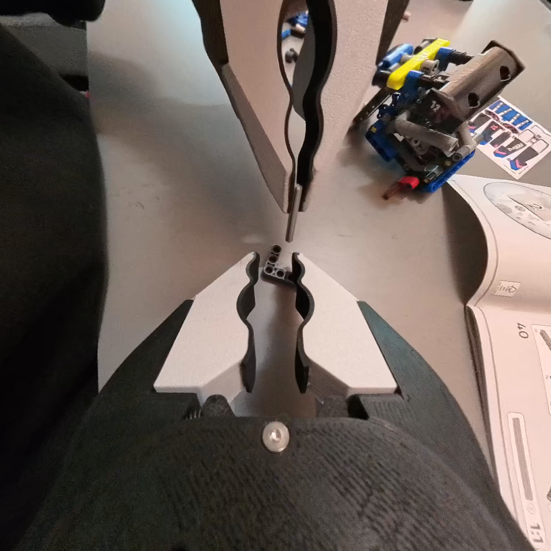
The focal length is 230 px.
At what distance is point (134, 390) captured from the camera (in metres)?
0.062

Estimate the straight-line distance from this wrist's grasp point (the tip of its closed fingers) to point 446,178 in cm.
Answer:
15.6

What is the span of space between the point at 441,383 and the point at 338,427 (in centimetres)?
3.5

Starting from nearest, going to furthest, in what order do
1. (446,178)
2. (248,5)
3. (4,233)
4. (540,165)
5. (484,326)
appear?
(248,5) < (4,233) < (484,326) < (446,178) < (540,165)

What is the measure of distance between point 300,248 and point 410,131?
11.2 centimetres

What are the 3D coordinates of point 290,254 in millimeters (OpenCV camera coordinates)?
(11, -15, 169)

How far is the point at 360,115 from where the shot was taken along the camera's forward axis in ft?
0.658

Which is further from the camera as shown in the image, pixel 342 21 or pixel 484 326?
pixel 484 326

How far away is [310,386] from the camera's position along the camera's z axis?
0.074 m

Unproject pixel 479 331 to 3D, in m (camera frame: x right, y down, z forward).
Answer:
(0.135, 0.037, 0.153)

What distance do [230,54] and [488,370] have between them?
214 millimetres

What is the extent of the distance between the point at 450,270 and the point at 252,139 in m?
0.169

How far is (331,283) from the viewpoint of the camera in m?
0.104

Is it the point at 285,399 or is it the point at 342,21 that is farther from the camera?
the point at 285,399

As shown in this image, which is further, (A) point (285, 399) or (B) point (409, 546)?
(A) point (285, 399)

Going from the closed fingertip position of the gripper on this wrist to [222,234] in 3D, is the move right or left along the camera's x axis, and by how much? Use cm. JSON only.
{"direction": "left", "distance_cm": 3.9}

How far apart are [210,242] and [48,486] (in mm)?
152

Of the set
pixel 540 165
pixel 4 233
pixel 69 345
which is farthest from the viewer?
pixel 540 165

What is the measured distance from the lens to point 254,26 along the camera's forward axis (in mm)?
78

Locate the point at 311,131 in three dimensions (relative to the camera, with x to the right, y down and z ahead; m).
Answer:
(0.016, -0.065, 0.105)

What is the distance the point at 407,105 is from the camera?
0.555 ft

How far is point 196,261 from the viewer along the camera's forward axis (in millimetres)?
161

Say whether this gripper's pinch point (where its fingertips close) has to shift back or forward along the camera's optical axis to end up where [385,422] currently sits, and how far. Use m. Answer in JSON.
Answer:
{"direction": "back", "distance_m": 0.097}

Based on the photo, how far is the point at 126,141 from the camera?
0.190 metres

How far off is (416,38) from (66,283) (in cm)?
41.9

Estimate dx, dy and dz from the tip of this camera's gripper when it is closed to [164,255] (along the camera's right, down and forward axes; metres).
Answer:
(-0.077, 0.001, 0.008)

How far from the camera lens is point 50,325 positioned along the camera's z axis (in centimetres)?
11.6
